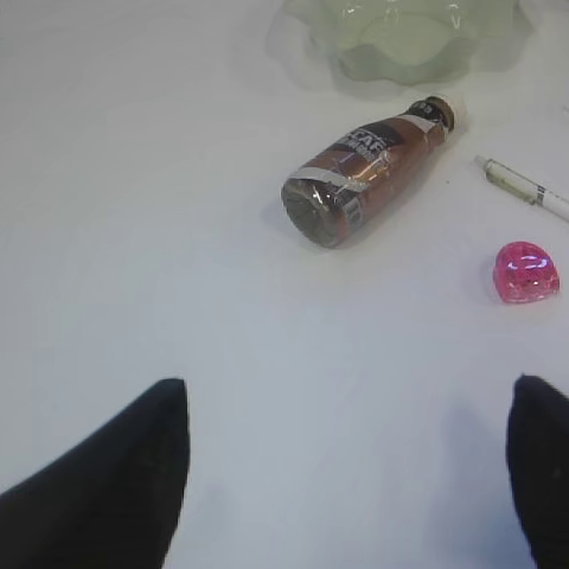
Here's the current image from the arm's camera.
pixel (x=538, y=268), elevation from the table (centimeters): 1.8
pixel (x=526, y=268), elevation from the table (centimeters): 1.7
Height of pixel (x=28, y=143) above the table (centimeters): 0.0
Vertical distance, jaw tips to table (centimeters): 22.2
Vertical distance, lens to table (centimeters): 33.7
